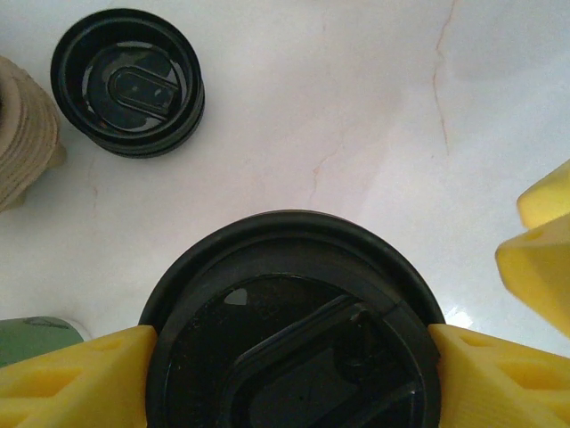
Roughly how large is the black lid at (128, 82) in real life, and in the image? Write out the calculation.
True size ≈ 8.8 cm
Edge pixels: (88, 135), (172, 26)
Apparent size = sqrt((172 - 88)^2 + (135 - 26)^2) = 138 px
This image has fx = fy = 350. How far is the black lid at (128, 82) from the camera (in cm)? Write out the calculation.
Depth = focal length * true size / apparent size = 350 * 8.8 / 138 = 22.3 cm
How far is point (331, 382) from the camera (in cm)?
7.9
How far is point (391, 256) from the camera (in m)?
0.093
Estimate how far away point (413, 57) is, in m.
0.275
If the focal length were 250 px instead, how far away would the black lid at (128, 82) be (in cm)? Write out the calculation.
Depth = focal length * true size / apparent size = 250 * 8.8 / 138 = 15.9 cm
